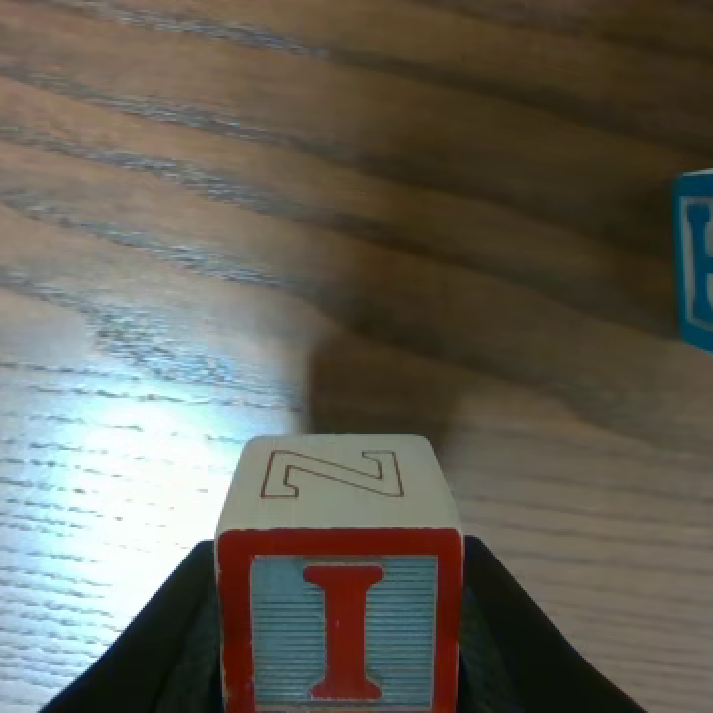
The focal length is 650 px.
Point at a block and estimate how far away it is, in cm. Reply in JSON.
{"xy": [337, 531], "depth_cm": 7.5}
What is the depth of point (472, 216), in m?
0.115
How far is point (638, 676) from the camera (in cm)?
13.7
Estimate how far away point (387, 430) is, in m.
0.125
